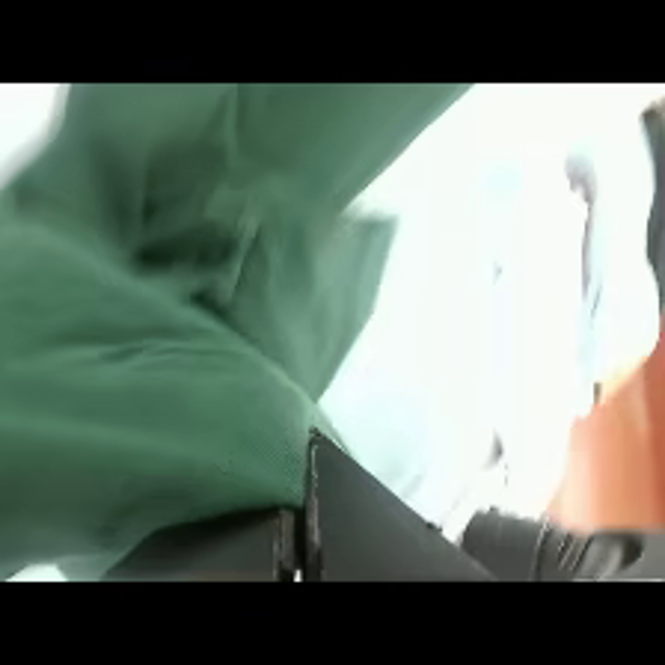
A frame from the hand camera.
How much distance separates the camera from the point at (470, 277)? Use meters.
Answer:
~0.699 m
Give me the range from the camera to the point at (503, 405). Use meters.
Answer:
~0.761 m
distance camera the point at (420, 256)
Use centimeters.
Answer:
~61.7 cm
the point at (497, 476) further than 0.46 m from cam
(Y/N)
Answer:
Y
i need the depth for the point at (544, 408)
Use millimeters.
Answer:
~841 mm
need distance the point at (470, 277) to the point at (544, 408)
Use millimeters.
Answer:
~233 mm
